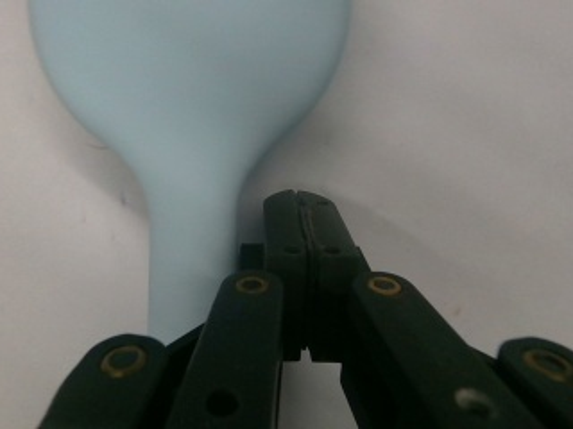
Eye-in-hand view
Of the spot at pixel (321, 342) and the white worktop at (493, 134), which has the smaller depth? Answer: the spot at pixel (321, 342)
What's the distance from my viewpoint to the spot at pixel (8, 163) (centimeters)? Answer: 11.3cm
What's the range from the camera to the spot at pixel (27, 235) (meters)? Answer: 0.112m
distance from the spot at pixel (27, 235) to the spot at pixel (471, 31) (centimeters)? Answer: 14.7cm
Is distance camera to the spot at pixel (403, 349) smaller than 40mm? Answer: no
